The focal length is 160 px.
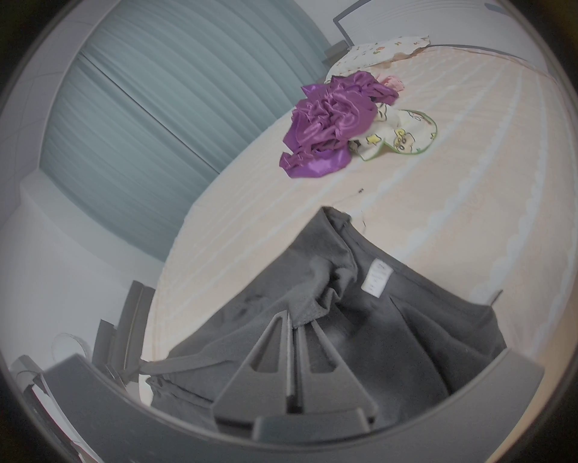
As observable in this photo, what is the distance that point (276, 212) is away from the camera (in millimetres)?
294

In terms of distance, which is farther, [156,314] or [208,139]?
[208,139]

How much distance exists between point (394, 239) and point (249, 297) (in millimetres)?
188

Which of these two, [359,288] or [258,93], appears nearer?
[359,288]

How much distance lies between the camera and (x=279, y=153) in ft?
1.576

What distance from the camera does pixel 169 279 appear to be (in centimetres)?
55.4

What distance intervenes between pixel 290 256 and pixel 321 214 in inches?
2.38

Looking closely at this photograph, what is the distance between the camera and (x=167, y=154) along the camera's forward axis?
3.921ft

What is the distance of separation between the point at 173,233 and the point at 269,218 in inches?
80.34

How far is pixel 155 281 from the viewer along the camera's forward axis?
5.569 ft

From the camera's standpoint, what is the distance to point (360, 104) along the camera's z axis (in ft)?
0.565

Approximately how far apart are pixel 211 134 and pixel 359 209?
1.583 meters

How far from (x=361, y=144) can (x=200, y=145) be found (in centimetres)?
156.8

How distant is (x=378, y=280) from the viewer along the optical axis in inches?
4.74

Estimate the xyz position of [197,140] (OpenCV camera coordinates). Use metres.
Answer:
(-0.861, -0.856, 1.217)

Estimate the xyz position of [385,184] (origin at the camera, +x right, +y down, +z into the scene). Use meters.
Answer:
(0.124, -0.060, 0.175)

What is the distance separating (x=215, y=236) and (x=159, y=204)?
1.672 meters

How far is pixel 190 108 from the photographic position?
3.340 feet

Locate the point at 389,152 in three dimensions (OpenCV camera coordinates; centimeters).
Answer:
(15.5, -12.1, 19.7)

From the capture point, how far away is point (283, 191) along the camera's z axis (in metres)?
0.321

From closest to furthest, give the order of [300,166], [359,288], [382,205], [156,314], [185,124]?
[359,288] < [382,205] < [300,166] < [156,314] < [185,124]

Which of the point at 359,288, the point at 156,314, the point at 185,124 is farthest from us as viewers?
the point at 185,124

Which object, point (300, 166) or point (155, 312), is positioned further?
point (155, 312)
